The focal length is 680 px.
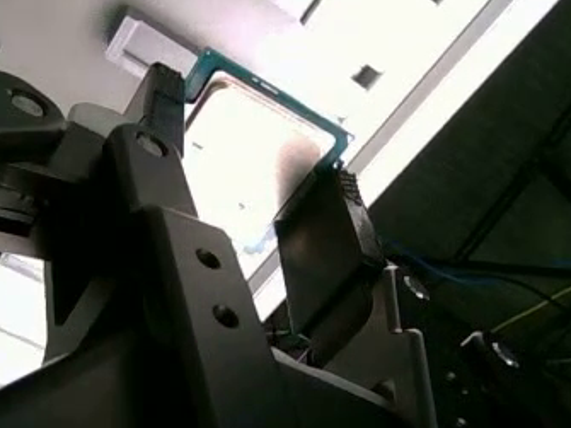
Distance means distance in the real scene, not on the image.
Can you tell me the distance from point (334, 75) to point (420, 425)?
20.5 cm

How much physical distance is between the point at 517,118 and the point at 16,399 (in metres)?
1.263

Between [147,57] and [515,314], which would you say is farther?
[515,314]

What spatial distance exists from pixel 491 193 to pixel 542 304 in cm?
30.0

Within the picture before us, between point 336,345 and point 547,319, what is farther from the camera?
point 547,319

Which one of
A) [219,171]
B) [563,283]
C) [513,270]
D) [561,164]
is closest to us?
[219,171]

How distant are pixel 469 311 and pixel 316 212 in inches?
53.05

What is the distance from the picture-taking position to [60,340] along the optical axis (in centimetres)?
10.1

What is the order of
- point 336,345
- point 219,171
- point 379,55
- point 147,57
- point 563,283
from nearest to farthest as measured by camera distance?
point 336,345 < point 219,171 < point 147,57 < point 379,55 < point 563,283

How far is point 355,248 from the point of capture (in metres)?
0.140

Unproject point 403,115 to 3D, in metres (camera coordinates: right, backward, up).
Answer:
(0.048, -0.293, 0.040)

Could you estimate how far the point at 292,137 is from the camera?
0.501 ft

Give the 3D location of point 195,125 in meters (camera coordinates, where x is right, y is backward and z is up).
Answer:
(-0.020, -0.147, 0.019)

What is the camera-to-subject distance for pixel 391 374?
106mm

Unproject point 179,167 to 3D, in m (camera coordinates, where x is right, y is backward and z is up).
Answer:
(-0.017, -0.111, 0.007)

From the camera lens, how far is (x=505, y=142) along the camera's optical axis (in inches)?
49.69

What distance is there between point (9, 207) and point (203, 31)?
0.165 metres

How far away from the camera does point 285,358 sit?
0.311 feet

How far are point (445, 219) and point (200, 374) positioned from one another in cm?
129.2

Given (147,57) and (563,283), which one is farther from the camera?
(563,283)

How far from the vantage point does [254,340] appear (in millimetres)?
83

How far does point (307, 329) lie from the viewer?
14.2cm

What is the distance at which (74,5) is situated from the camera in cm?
24.3
